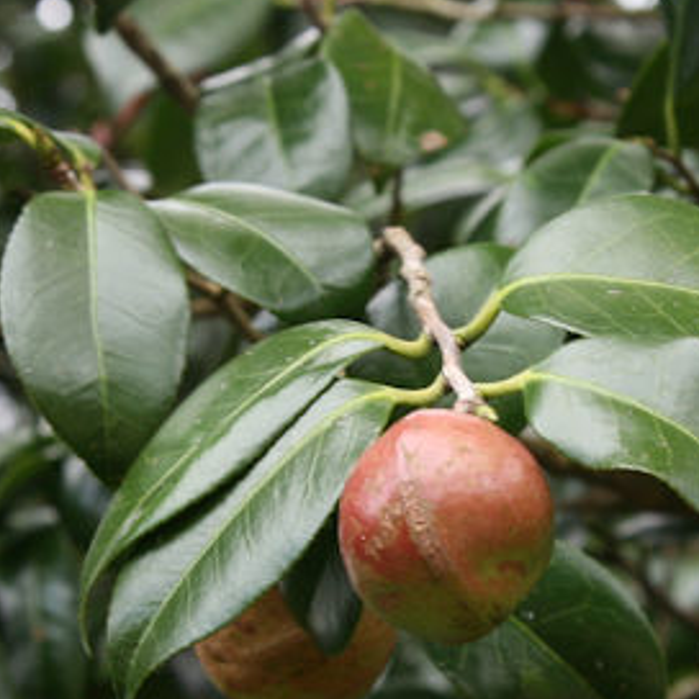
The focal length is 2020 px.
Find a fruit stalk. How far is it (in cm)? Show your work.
Pixel: (435, 319)
Edges: (391, 227), (479, 415)
Apparent size = √((479 − 391)² + (415 − 227)²) = 208 px
Actual size ≈ 3.6 cm
Depth = focal length × actual size ÷ apparent size = 2020 × 3.6 ÷ 208 = 35.0 cm
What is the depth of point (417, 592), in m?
0.301
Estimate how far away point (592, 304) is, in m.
0.335
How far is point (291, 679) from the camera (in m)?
0.363
